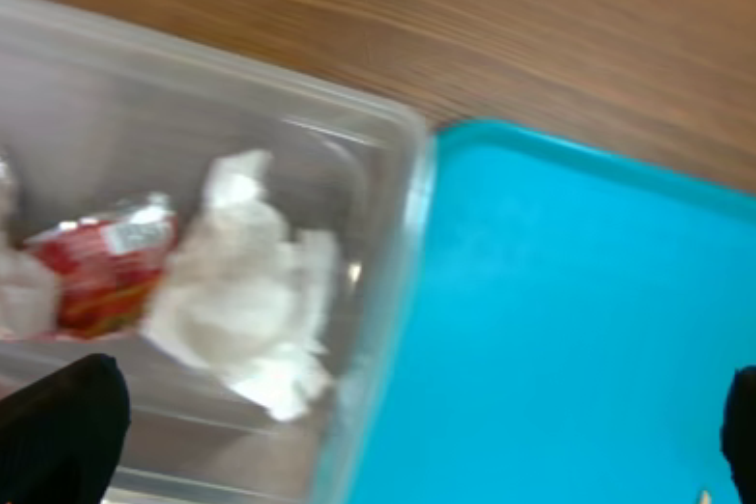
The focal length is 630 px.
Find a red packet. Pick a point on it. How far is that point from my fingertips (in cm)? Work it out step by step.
Where the fingertips would meet: pixel (420, 389), depth ~ 9.5 cm
Red packet: pixel (97, 248), depth ~ 33.3 cm
Forward = object depth - fingertip depth = 33.3 - 9.5 = 23.8 cm
Right of the fingertips ~ -17.4 cm
Down from the fingertips ~ 0.9 cm
Straight-line distance = sqrt(forward**2 + right**2 + down**2) = sqrt(23.8**2 + (-17.4)**2 + 0.9**2) = 29.5 cm
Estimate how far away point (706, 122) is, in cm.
39.2
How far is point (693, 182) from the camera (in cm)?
37.9
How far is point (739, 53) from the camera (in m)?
0.396
